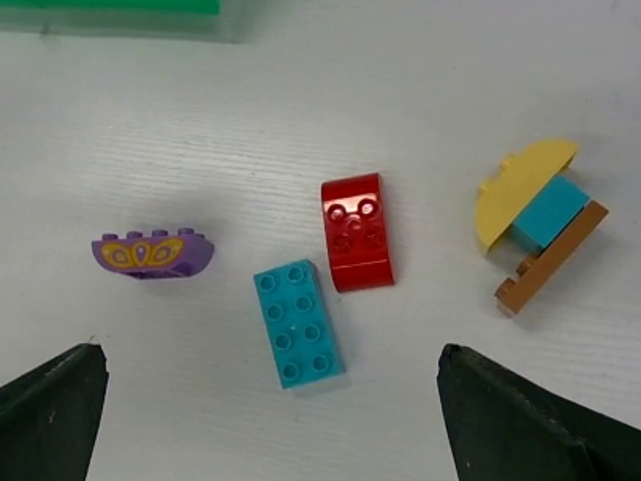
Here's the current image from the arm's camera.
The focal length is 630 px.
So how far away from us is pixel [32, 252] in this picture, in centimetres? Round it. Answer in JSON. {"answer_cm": 39}
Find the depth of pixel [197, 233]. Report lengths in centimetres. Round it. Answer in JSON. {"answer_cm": 37}
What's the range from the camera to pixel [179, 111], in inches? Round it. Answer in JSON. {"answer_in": 15}
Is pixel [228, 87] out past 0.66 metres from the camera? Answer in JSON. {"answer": false}
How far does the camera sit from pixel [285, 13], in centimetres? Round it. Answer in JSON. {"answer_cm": 38}
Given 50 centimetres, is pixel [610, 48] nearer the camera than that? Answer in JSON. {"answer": true}
